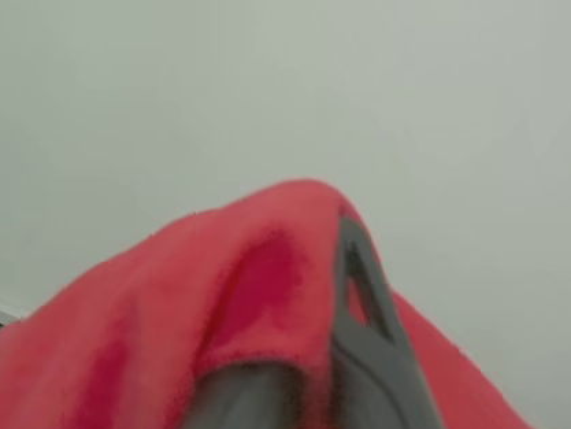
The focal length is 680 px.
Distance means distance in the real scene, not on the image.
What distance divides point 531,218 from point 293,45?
0.28m

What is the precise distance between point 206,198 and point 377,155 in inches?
8.00

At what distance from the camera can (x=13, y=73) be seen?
0.80 m

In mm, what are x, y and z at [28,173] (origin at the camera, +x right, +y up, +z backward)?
(-316, 51, -842)

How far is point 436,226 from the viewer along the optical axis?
25.80 inches

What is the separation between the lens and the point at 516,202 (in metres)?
0.61

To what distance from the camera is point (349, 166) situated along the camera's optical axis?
66.8 cm

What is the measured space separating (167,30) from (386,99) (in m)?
0.24

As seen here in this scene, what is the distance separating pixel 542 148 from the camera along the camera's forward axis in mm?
587

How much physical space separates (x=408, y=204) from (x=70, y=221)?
42.8cm

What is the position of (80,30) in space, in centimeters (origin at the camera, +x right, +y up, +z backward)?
(-22.4, 20.0, -73.8)

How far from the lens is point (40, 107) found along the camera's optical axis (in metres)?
0.80

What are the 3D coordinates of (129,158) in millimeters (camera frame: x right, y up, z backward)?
(-177, 65, -773)

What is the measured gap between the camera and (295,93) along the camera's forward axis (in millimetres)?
663

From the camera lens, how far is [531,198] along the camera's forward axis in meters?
0.61

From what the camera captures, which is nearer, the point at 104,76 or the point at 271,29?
the point at 271,29

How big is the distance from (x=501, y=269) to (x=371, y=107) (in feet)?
0.66

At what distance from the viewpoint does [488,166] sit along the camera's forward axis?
614 millimetres

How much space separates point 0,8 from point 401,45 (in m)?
0.47
